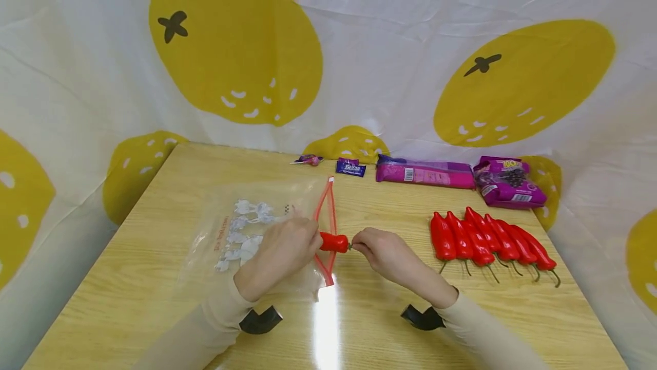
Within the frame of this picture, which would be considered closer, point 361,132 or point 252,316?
point 252,316

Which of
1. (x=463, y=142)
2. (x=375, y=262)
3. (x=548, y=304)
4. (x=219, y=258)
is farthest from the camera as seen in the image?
(x=463, y=142)

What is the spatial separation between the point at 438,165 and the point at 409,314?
463 mm

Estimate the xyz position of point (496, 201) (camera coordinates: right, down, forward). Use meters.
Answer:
(0.458, 0.053, 0.652)

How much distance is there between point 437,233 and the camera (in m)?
0.555

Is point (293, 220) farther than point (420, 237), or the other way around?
point (420, 237)

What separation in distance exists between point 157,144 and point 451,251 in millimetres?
735

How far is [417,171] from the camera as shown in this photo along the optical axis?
663 millimetres

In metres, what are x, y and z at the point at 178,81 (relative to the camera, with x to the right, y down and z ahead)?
(-0.322, -0.242, 0.507)

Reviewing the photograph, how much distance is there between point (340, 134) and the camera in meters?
0.622

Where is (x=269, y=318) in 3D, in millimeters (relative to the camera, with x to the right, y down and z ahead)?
(-83, 207, 330)

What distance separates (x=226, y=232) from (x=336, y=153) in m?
0.363

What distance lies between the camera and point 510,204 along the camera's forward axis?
2.130 ft

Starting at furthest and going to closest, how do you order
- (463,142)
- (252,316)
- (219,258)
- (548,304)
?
1. (463,142)
2. (548,304)
3. (219,258)
4. (252,316)

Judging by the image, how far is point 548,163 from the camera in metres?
0.676

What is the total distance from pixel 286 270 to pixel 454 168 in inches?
23.59

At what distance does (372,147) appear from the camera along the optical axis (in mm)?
651

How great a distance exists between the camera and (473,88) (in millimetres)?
524

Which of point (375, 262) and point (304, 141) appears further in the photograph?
point (304, 141)

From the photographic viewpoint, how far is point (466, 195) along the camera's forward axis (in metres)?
0.679

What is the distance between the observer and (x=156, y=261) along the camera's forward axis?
0.439 meters

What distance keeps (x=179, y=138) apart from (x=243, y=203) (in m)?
0.294

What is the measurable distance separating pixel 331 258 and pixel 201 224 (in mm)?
286
